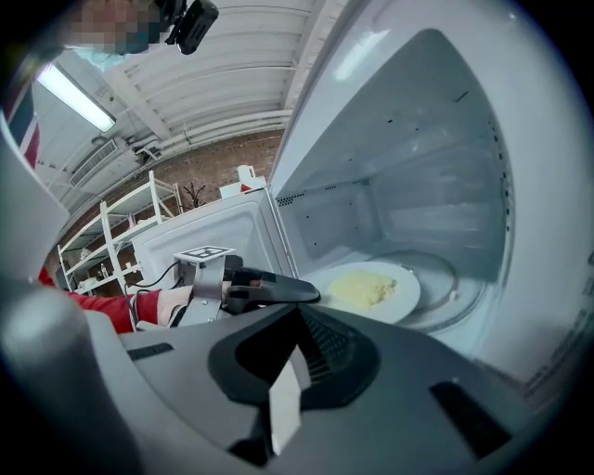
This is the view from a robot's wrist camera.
Query: Estimate how far the surface at (391, 280) lies from the plate seen at (371, 289) in the physical scene. Answer in mm. Reply in plain English.
Result: Around 30 mm.
Query: Quick one: depth of the plate seen at (371, 289) (mm)? Reply in plain English.
Result: That's 153 mm.
Query: Distance of the surface at (172, 200) from the lens (mm)? Reply in plain English.
Result: Depth: 1560 mm.
Query: which one is more distant the surface at (378, 213) or the surface at (391, 280)
Reply in plain English.
Result: I think the surface at (378, 213).
Query: Distance from camera to the surface at (208, 115) minus distance to the surface at (297, 222): what is it (mm)? Reply in plain English.
Result: Around 1180 mm deeper.
Query: I'd like the distance from the camera to the surface at (352, 194). Answer in mm. Reply in plain English.
Result: Looks like 313 mm.
Query: Find the distance between the surface at (172, 200) and the surface at (352, 194). Answer in mm. Reply in plain English.
Result: That's roughly 2281 mm.
Query: Please determine how far apart the surface at (378, 213) and the surface at (297, 222) are. Answer in mm. Reply in plain English.
Result: It's about 215 mm.
